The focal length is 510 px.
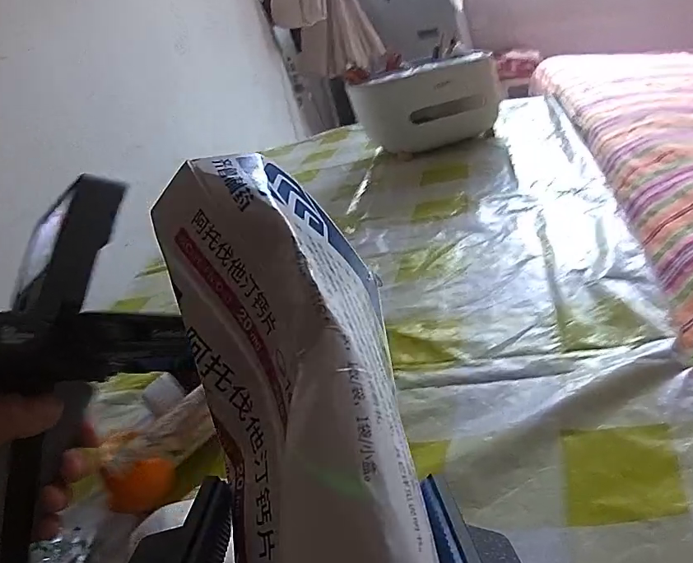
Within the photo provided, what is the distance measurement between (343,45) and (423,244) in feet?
4.819

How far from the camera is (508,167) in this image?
1.855ft

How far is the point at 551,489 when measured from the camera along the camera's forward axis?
0.199 metres

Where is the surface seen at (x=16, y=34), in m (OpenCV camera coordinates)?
(-0.531, -0.443, 0.640)

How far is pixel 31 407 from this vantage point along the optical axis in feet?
0.604

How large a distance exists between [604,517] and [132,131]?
3.233 feet

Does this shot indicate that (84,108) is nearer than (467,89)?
No

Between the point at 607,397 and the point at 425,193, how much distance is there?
364 millimetres

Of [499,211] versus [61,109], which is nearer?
[499,211]

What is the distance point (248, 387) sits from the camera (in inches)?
3.93

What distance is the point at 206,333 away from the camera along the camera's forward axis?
0.357ft

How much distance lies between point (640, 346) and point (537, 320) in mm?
71

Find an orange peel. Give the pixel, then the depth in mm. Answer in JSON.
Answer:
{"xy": [141, 484], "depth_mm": 243}

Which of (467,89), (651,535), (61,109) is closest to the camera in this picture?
(651,535)

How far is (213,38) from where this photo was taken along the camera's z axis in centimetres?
121.3

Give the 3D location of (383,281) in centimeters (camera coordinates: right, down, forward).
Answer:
(3.0, -0.1, 41.2)

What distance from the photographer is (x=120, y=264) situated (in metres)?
0.840

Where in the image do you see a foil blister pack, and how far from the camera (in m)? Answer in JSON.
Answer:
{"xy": [55, 562], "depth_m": 0.217}

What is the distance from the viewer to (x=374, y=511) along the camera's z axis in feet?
0.241
